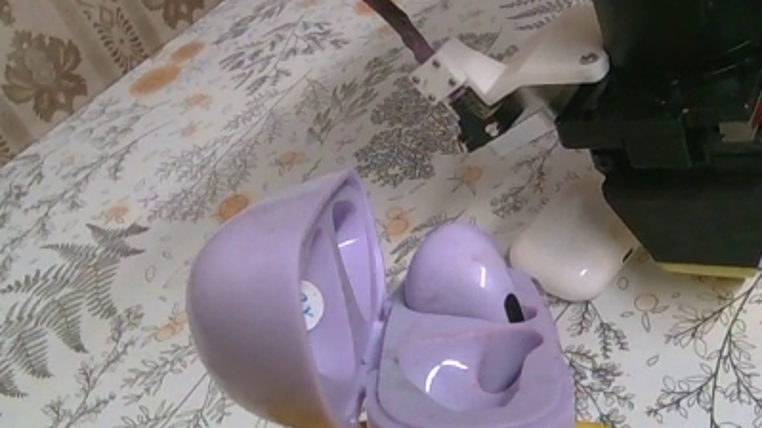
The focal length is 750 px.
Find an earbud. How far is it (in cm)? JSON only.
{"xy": [459, 278], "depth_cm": 8.9}
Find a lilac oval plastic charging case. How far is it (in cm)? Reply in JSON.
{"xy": [466, 398], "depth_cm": 7.4}
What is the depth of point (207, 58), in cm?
58.0
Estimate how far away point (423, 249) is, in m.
0.092
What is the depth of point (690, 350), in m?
0.272
